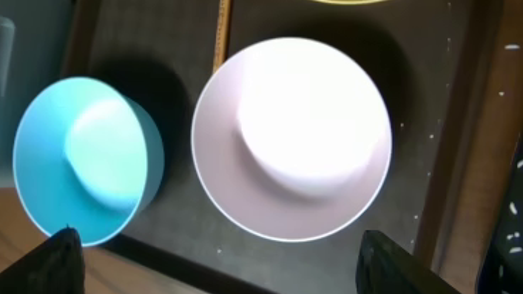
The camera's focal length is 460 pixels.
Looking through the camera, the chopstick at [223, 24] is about 13.4 in away.
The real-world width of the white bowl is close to 4.7 in.
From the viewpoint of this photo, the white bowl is 12.2 in away.
